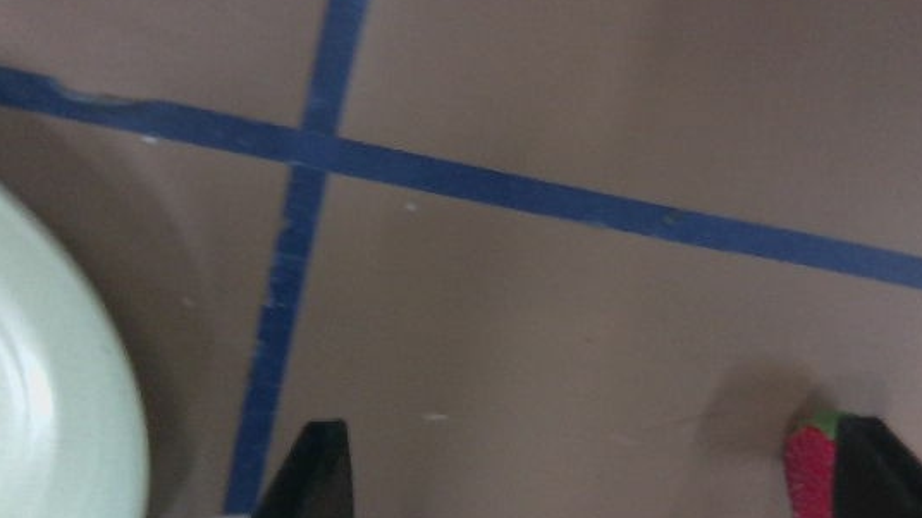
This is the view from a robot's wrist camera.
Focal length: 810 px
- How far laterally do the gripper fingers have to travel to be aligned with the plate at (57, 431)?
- left by 13.7 cm
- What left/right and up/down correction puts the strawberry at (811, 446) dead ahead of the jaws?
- right by 7.0 cm / down by 3.7 cm
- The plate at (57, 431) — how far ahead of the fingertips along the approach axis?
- approx. 4.6 cm
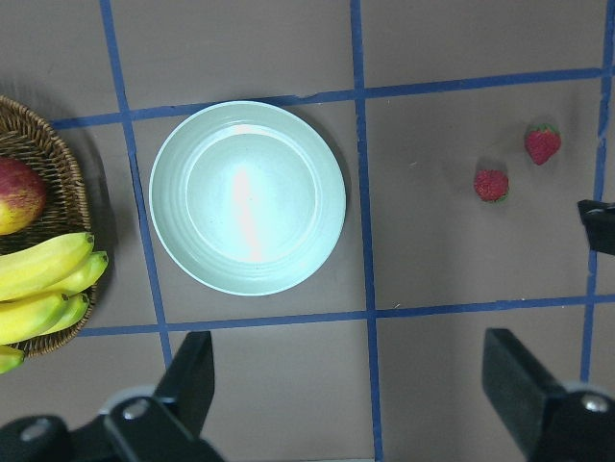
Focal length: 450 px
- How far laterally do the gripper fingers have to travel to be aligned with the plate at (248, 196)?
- left by 8.8 cm
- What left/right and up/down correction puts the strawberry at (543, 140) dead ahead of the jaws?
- right by 19.6 cm / up by 6.6 cm
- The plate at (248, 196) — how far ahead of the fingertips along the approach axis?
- approx. 31.2 cm
